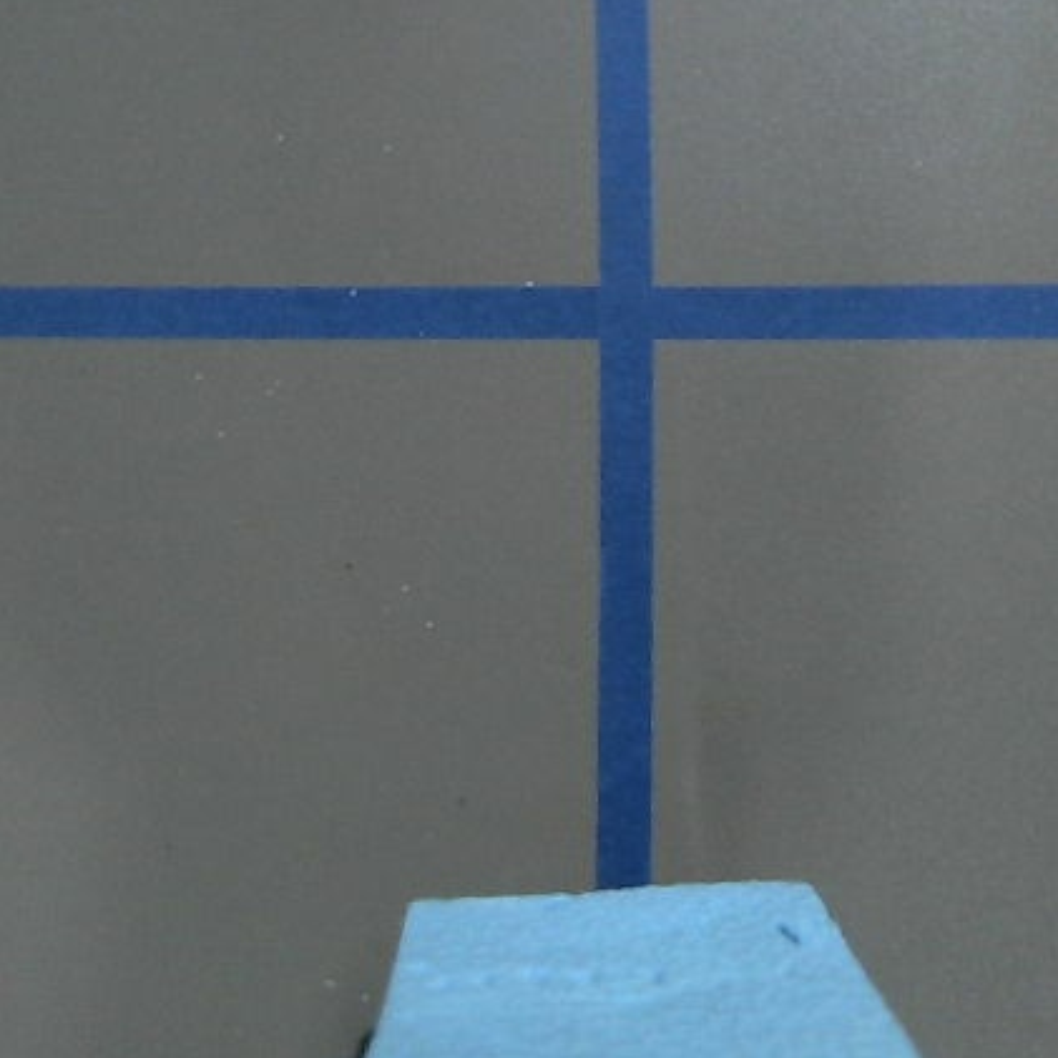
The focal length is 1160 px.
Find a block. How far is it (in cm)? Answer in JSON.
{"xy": [707, 973], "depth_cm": 14.0}
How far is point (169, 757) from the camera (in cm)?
21.8
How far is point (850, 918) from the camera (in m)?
0.207
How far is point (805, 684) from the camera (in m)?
0.210
